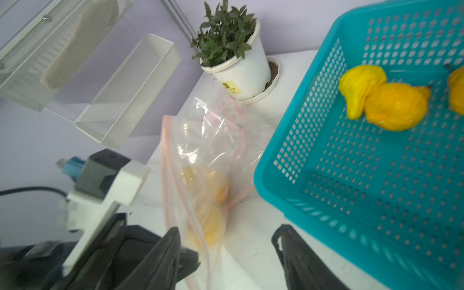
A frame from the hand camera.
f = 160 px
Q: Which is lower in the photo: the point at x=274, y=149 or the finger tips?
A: The finger tips
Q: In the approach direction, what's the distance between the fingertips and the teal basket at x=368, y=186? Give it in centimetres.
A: 13.5 centimetres
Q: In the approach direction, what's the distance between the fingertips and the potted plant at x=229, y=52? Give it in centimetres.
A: 31.9 centimetres
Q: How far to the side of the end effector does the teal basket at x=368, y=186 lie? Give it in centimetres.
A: Right by 21.3 centimetres
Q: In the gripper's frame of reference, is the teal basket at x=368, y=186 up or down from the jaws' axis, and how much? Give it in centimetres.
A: Down by 8.2 centimetres
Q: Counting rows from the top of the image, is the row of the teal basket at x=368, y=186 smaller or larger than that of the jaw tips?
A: Smaller
